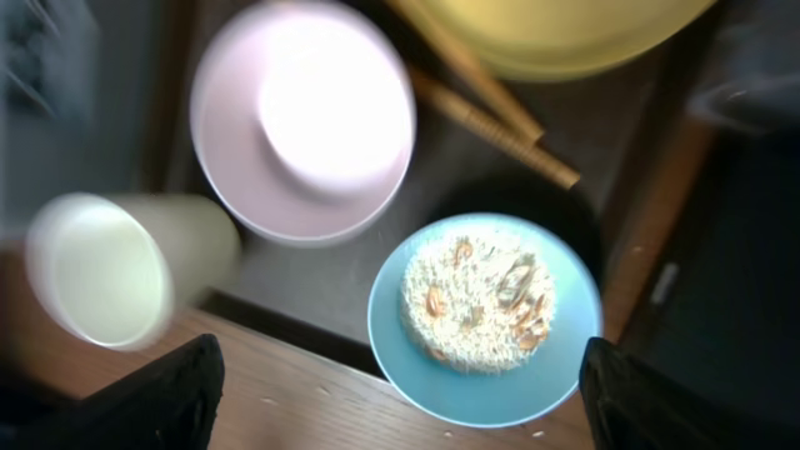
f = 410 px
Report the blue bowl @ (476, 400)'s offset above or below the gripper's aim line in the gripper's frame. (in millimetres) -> 124 millimeters down
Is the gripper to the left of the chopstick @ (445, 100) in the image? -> Yes
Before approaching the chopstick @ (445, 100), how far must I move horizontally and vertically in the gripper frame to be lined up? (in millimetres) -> 28 millimeters right; 38 millimeters up
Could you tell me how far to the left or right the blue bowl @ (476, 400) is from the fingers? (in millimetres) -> 47 millimeters right
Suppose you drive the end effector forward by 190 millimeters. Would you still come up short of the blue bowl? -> No
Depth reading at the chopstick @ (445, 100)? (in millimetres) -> 237 millimeters
